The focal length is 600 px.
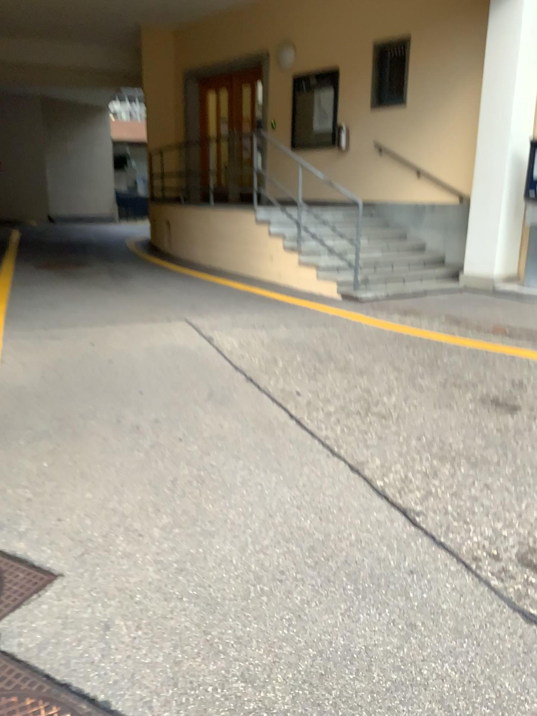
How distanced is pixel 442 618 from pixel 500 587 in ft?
0.98

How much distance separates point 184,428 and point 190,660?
1.63m

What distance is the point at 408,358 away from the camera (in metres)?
4.60

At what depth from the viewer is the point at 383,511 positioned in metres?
2.55

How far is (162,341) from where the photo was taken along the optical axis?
4.67 m

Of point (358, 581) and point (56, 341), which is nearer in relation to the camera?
point (358, 581)

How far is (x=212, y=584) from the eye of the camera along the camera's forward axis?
2.08 meters

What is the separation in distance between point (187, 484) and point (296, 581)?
804 mm

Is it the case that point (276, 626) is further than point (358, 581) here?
No

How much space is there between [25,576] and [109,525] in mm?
377

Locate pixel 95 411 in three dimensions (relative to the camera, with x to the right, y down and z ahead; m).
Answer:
(-1.01, 0.36, 3.50)

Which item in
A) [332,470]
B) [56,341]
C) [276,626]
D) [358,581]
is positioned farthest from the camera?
[56,341]

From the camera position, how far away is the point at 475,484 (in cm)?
278

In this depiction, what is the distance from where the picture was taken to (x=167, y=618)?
6.30 feet

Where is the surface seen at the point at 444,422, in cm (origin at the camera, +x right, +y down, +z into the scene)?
(103, 42, 345)

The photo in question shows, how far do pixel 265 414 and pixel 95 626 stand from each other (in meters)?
1.77

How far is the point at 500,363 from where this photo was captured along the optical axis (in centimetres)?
457

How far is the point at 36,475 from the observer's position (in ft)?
9.12

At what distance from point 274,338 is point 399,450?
195 centimetres

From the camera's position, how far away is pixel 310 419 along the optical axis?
3.44m

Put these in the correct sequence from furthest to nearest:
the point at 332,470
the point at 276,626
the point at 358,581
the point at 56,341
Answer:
the point at 56,341
the point at 332,470
the point at 358,581
the point at 276,626

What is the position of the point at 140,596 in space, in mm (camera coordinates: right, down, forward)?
(-431, 830, 2018)
